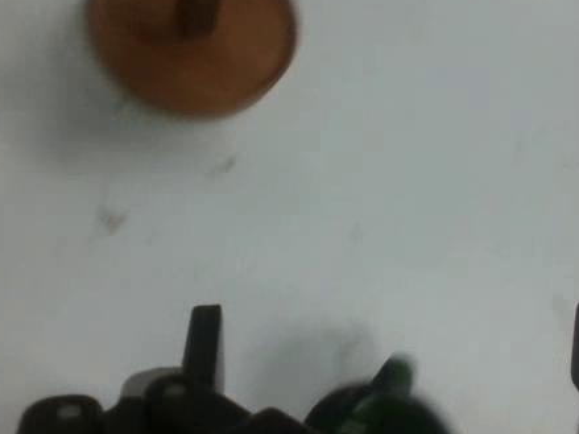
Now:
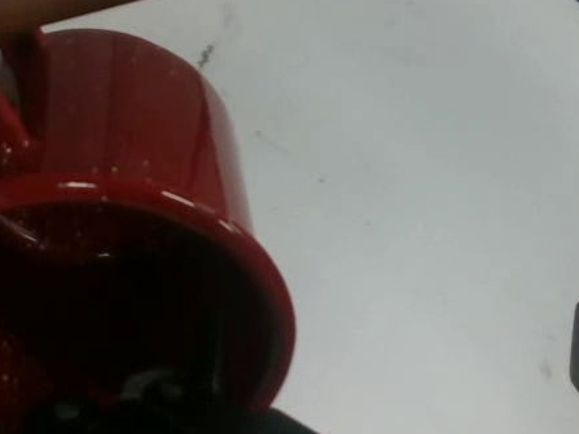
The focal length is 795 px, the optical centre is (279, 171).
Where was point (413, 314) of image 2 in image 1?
out of view
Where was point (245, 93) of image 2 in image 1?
out of view
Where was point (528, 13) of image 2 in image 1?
out of view
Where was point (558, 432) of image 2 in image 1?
out of view
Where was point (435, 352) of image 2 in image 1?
out of view
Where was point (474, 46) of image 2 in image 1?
out of view
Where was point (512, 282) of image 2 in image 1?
out of view
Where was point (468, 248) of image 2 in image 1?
out of view
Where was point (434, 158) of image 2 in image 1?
out of view
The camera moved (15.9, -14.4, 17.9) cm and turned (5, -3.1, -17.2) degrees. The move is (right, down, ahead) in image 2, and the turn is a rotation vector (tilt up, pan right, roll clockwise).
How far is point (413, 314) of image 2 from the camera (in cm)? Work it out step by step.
Same point in image 1: out of view, so can't triangulate
Depth by eye ≈ 48.3 cm
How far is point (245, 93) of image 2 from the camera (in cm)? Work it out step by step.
Same point in image 1: out of view, so can't triangulate
Depth by eye ≈ 52.0 cm
